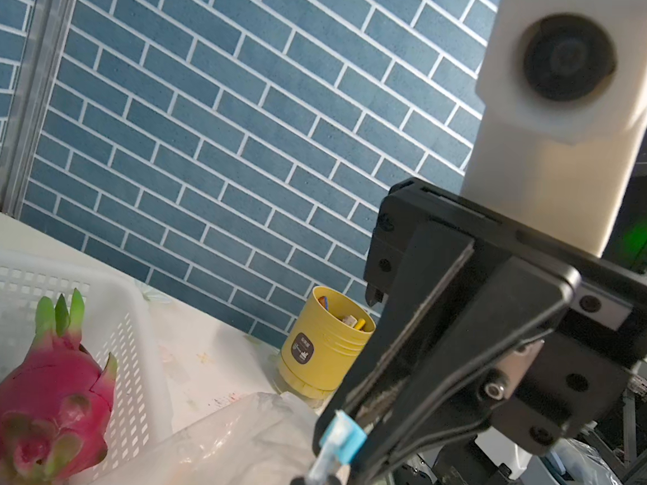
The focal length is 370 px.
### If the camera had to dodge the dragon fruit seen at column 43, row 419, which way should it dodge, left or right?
right

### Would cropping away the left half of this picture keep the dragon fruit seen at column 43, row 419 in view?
no

